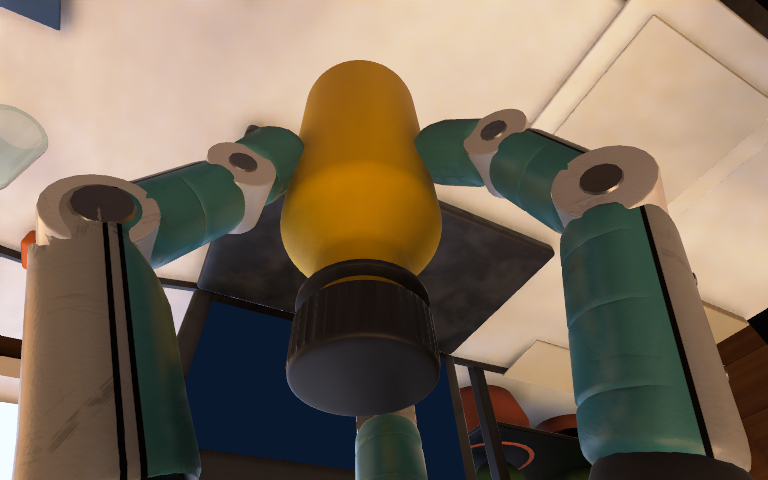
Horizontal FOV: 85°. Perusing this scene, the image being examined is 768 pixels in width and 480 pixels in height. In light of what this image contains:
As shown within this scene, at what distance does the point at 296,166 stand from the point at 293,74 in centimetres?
39.6

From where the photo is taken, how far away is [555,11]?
43.7 cm

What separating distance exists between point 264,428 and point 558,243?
0.505 m

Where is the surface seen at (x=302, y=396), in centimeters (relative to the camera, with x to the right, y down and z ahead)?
(-1.6, 3.1, 8.3)

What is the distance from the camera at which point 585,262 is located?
0.067 metres

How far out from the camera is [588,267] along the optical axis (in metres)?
0.066

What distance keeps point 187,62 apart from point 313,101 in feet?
1.280

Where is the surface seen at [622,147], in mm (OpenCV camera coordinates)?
(44, -17, 77)

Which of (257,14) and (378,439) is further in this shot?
(257,14)

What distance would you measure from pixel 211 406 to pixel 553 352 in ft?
2.142

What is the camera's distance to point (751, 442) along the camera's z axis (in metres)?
1.635

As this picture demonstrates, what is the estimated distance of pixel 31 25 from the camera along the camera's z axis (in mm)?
422

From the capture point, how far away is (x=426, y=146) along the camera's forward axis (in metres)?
0.115

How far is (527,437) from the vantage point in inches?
32.68

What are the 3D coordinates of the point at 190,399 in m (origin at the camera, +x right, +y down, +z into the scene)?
(-0.242, 0.200, 0.524)

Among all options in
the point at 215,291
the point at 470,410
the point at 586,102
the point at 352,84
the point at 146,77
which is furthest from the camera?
the point at 470,410

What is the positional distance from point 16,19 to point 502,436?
94.3 centimetres

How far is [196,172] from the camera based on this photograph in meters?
0.088

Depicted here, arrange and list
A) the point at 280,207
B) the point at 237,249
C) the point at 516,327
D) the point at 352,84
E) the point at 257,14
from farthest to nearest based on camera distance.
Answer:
the point at 516,327, the point at 237,249, the point at 280,207, the point at 257,14, the point at 352,84

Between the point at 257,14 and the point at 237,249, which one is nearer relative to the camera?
the point at 257,14

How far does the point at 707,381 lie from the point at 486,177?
66 millimetres

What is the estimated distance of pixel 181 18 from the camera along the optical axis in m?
0.424

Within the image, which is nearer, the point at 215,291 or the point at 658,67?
the point at 658,67
